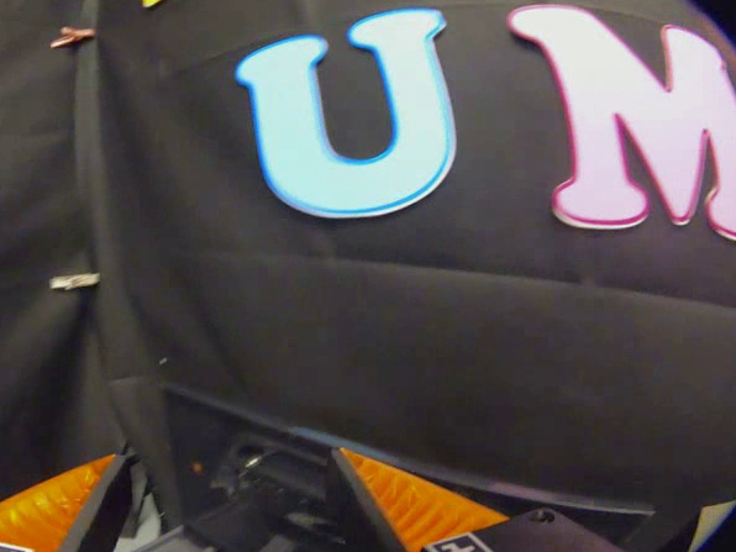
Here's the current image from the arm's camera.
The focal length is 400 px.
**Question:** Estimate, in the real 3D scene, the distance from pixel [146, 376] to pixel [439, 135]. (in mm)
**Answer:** 776

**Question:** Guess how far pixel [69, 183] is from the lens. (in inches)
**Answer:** 27.6

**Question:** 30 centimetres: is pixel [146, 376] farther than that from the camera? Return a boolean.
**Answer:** True

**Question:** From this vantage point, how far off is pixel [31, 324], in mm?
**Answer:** 632

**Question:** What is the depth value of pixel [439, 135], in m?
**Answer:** 0.461

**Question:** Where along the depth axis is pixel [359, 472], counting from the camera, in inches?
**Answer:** 5.1

